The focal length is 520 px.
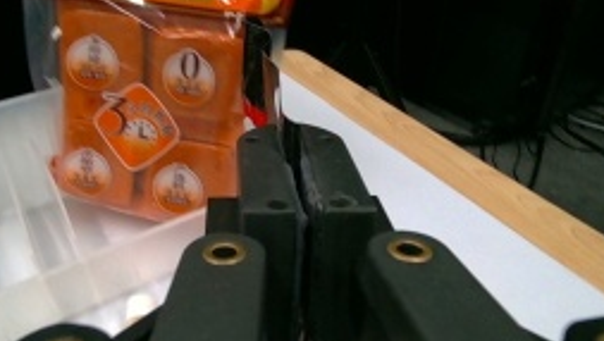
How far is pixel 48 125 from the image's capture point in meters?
0.370

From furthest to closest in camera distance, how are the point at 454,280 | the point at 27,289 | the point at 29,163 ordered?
the point at 29,163
the point at 27,289
the point at 454,280

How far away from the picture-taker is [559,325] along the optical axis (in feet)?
1.104

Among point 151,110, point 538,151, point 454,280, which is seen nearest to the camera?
point 454,280

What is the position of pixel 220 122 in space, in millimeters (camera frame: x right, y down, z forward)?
(-55, -32, 344)

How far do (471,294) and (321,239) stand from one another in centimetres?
2.3

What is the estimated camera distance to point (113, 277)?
31.4 cm

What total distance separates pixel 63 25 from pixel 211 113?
4.57 inches

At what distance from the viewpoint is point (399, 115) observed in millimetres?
558

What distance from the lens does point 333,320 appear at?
8.3cm

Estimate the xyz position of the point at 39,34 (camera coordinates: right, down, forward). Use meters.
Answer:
(-0.181, -0.093, 0.333)

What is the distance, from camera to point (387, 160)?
46.5 centimetres

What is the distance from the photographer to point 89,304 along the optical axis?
12.47 inches

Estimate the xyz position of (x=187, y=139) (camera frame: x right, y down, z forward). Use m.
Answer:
(-0.079, -0.021, 0.347)

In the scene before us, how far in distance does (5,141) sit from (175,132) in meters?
0.131

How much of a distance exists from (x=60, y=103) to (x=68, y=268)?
129mm

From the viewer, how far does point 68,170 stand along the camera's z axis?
1.165 ft

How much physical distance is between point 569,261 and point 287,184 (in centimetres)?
36.6

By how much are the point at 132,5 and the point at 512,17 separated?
1.418 m

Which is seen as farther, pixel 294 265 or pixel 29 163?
pixel 29 163

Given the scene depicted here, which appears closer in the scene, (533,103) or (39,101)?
(39,101)

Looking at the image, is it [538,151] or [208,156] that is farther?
[538,151]

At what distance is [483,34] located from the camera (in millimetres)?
1575
